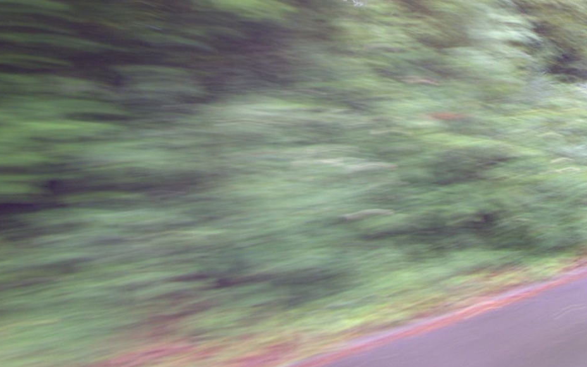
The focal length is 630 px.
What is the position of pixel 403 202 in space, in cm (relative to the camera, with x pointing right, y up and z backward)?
(96, -15, -548)

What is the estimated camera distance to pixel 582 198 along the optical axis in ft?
23.3

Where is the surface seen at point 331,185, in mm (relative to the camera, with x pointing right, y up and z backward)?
(309, -12, -5209)

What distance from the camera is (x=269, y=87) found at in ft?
20.3

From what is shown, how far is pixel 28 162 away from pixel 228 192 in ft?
4.25

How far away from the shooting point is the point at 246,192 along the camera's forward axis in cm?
430

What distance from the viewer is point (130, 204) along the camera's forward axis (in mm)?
4518

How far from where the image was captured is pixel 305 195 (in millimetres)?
4516

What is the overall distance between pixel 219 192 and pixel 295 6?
9.30 feet

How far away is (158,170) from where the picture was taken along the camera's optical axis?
201 inches

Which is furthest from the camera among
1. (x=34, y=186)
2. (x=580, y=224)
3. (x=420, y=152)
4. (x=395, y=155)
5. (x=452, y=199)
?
(x=580, y=224)

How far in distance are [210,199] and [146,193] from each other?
1.85 ft

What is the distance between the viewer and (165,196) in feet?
15.7

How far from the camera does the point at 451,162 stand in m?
7.07

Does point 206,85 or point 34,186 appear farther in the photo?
point 206,85

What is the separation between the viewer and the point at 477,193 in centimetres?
605

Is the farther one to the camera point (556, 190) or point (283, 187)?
point (556, 190)

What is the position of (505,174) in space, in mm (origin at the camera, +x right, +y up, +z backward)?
(2164, 93, -6417)

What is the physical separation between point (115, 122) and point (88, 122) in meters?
0.33

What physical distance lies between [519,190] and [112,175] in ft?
12.3

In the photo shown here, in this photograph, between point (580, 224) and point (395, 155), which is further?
point (580, 224)

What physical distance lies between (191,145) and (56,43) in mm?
1139

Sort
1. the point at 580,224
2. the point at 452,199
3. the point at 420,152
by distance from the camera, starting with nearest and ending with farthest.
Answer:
1. the point at 420,152
2. the point at 452,199
3. the point at 580,224
